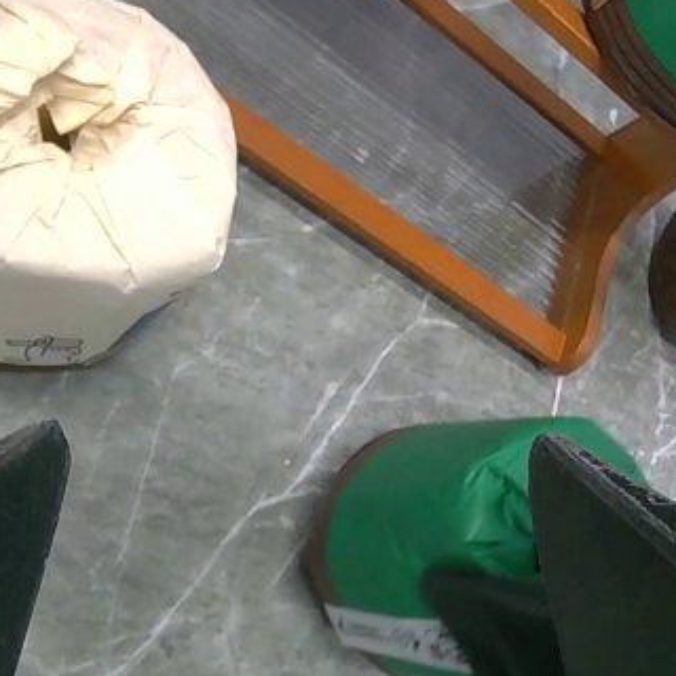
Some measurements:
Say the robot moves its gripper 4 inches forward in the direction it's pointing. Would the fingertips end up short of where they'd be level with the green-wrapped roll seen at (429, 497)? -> No.
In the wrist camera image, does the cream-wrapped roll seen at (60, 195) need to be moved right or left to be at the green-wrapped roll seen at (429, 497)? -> Right.
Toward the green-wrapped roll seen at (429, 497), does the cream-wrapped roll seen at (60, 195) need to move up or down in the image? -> Down.
